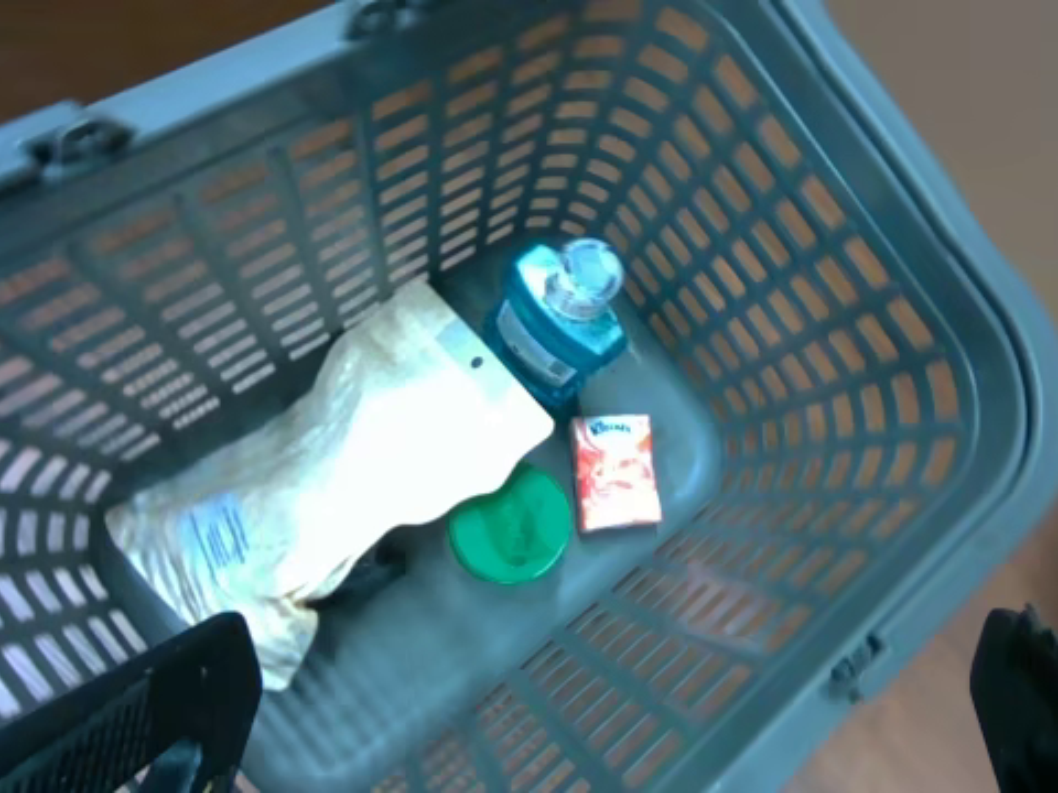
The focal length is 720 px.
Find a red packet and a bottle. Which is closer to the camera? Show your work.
Red packet: at (620, 503), depth ≈ 45.9 cm
Bottle: at (556, 338), depth ≈ 38.0 cm
Comparison: 38.0 < 45.9
Closer: bottle
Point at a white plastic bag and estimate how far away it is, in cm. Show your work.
Position in the image: (404, 439)
Opposite edges: (181, 614), (475, 338)
Apparent size = √((475 − 181)² + (614 − 338)²) = 403 px
Actual size ≈ 21.2 cm
Distance = focal length × actual size / apparent size = 720 × 21.2 / 403 = 37.9 cm
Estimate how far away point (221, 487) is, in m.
0.389
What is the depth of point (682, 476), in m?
0.502
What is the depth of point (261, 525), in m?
0.360
